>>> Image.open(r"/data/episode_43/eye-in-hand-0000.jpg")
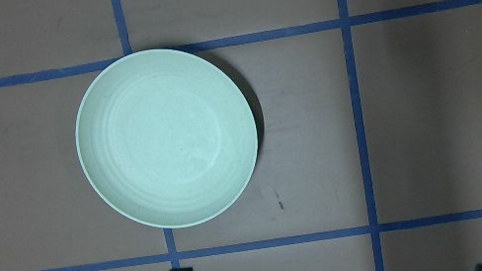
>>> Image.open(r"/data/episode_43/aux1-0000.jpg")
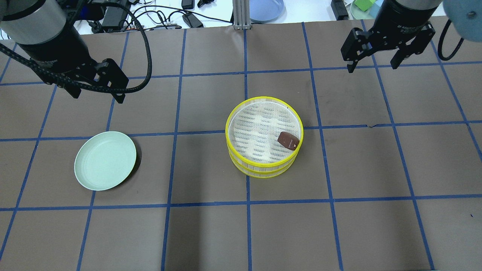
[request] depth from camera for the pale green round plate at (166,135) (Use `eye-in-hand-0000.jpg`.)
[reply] The camera is 20.7 inches from the pale green round plate at (166,135).
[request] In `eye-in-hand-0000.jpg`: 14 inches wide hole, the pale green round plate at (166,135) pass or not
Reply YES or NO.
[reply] YES
